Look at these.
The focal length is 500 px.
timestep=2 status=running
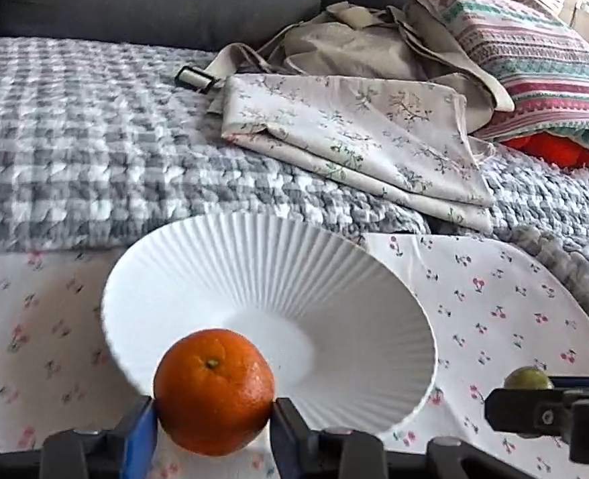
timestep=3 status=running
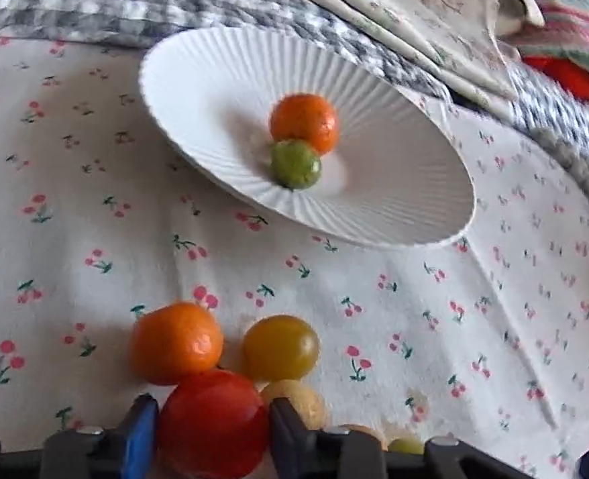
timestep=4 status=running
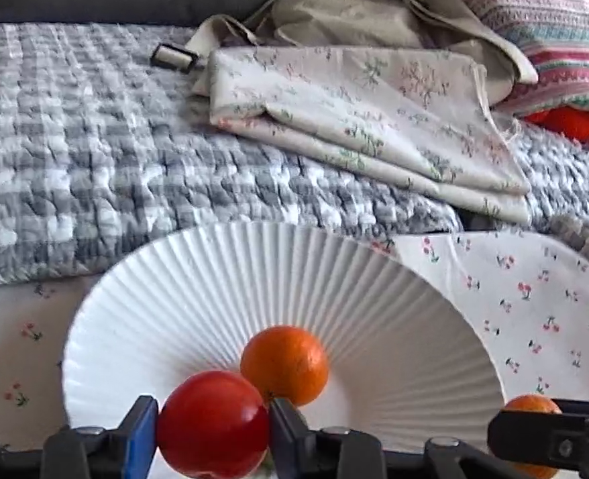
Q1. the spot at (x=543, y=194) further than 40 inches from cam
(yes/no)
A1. No.

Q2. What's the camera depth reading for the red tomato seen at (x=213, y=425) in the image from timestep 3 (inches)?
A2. 5.2 inches.

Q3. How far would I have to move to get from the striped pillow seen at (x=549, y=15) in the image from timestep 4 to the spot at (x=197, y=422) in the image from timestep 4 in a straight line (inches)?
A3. 27.6 inches.

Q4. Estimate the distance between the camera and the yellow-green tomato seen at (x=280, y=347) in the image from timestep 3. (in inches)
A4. 7.7 inches.

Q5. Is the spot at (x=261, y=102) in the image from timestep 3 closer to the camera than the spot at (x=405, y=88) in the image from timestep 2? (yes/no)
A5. Yes.

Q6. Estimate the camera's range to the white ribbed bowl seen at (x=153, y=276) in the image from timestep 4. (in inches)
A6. 10.2 inches.

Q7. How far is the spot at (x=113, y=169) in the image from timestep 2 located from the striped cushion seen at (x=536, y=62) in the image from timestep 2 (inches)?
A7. 24.6 inches.

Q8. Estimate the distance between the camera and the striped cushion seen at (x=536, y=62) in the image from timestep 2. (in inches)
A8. 26.0 inches.

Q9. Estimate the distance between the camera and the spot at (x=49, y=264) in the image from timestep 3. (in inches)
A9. 7.7 inches.

